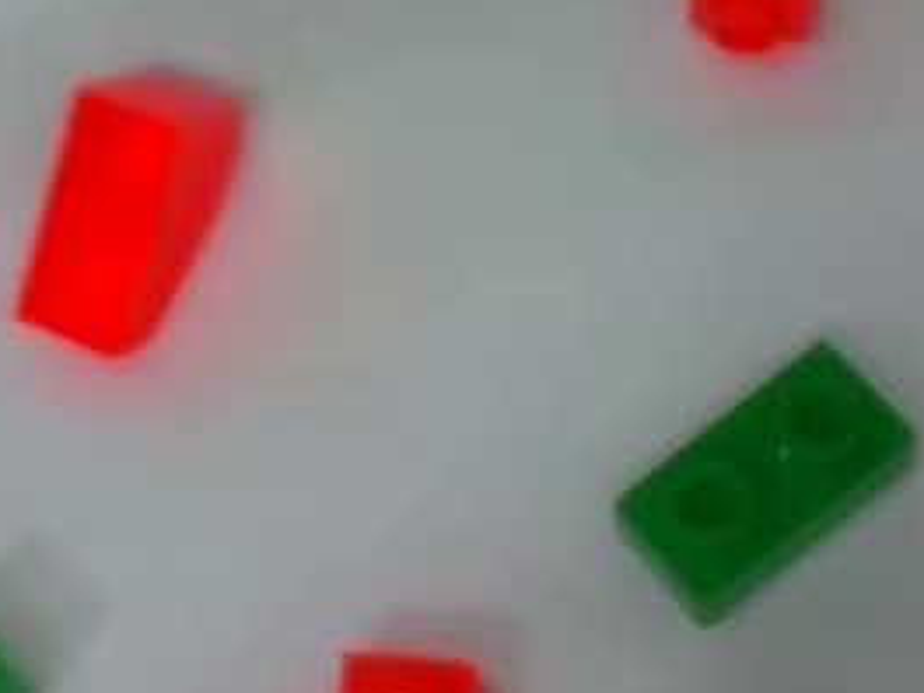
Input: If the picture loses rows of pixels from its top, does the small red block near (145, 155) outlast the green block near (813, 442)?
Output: no
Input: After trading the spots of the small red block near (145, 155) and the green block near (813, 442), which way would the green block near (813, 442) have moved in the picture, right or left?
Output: left
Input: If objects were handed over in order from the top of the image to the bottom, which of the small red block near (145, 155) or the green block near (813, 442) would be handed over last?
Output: the green block
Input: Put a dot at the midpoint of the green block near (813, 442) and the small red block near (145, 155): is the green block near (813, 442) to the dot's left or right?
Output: right
